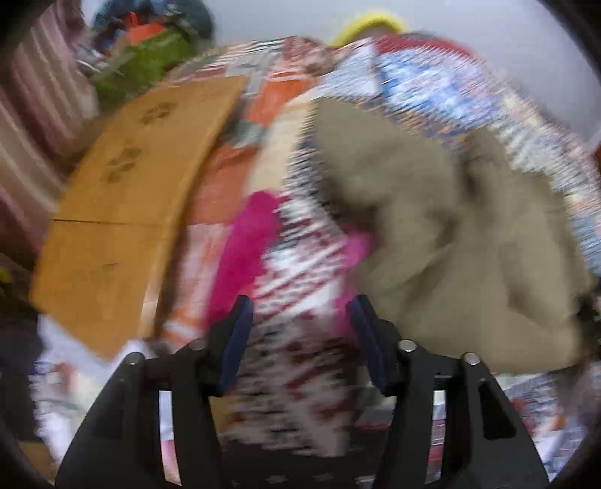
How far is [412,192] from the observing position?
0.130 metres

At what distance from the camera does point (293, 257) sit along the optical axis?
6.24 inches

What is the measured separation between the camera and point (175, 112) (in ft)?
1.046

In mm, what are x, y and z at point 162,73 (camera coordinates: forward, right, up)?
(686, -627, 764)

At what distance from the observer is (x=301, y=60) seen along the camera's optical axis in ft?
1.573

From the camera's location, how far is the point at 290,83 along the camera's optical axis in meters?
0.463

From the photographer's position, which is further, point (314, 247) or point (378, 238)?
point (314, 247)

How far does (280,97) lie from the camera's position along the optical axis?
447 mm

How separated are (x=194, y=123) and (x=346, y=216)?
0.953ft

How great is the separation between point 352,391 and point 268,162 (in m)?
0.212

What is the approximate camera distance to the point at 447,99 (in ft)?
0.790

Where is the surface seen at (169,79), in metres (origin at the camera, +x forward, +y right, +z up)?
(0.474, -0.396, 0.487)

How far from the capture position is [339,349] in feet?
0.420

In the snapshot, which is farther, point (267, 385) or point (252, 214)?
point (252, 214)

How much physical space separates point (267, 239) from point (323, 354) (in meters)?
0.088

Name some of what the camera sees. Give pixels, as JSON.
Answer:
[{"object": "pants", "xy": [451, 241]}]

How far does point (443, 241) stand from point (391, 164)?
6.0cm

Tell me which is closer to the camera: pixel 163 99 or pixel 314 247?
pixel 314 247
